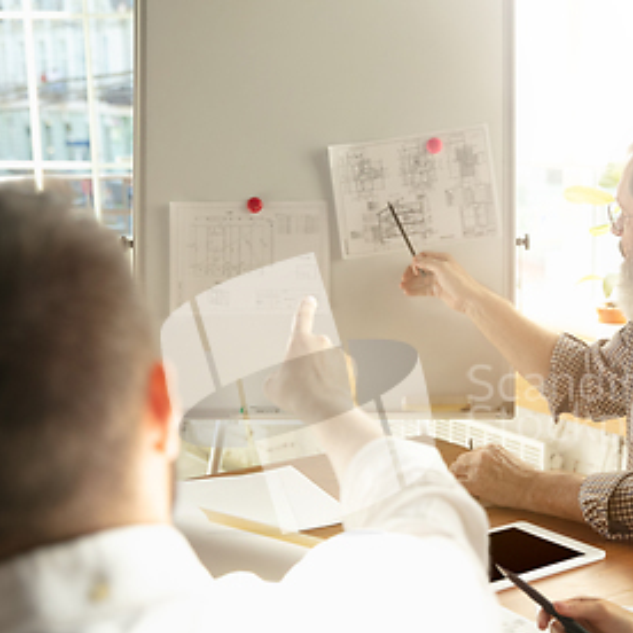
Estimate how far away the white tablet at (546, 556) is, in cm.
133.1
